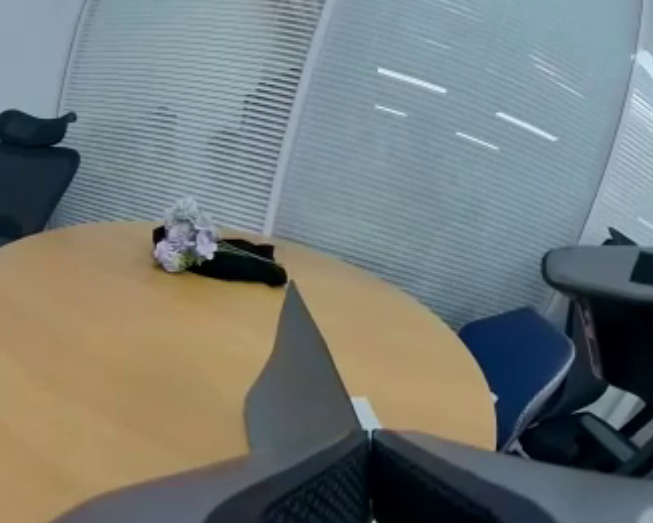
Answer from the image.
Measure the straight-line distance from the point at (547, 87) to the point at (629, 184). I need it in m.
0.509 meters
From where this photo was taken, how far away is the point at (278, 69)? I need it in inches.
36.1 inches
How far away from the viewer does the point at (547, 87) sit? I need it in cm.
79.8 centimeters
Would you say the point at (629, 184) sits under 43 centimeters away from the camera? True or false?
false
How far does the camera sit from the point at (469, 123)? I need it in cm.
87.9 centimeters
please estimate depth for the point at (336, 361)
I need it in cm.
44.9 centimeters
